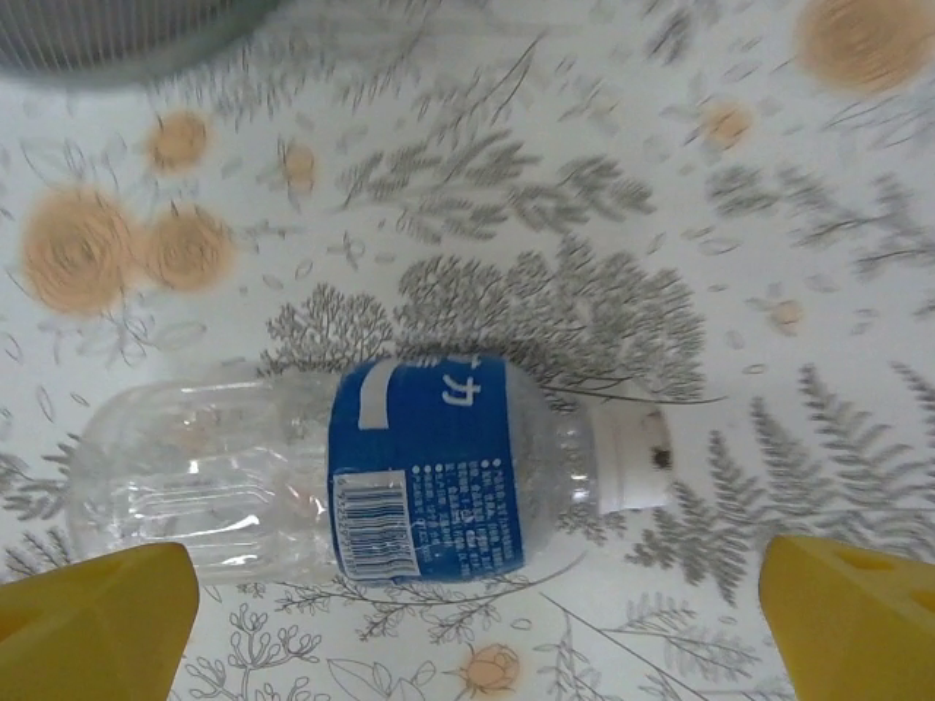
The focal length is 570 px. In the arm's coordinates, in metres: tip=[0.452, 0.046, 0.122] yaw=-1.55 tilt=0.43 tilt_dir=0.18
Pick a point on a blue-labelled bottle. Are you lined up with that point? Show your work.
Blue-labelled bottle: pixel (380, 475)
Where the gripper would land: (490, 494)
Gap right in the image ~ -0.026 m
Gap up in the image ~ 0.005 m
Image right, in the arm's axes = (cos(yaw), sin(yaw)) = (cos(-1.55), sin(-1.55)) = (0.021, -1.000)
Image up, in the arm's axes = (-sin(yaw), cos(yaw)) = (1.000, 0.021)
Move = gap right * image right + gap up * image up = -0.026 * (0.021, -1.000) + 0.005 * (1.000, 0.021) = (0.004, 0.026) m
New position = tip + move = (0.452, 0.046) + (0.004, 0.026) = (0.456, 0.072) m
Length of the move = sqrt(0.004**2 + 0.026**2) = 0.026 m
Lined up (within 0.02 m)? 0.026 >= 0.02, so no
